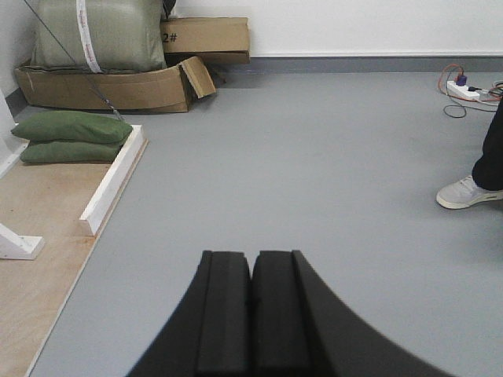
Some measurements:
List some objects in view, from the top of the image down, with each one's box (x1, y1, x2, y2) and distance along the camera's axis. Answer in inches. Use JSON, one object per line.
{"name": "green sandbag", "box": [31, 0, 166, 71], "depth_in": 75.2}
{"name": "brown cardboard box", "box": [161, 17, 250, 64], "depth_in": 85.7}
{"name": "brown cardboard box", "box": [15, 57, 216, 112], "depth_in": 81.1}
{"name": "white power strip", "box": [446, 81, 480, 101], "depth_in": 89.3}
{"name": "green sandbag", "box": [11, 111, 133, 144], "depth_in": 66.5}
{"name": "white wooden beam", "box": [79, 126, 148, 236], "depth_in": 56.0}
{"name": "green sandbag", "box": [20, 140, 125, 163], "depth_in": 67.5}
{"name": "wooden board", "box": [0, 162, 111, 377], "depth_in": 60.7}

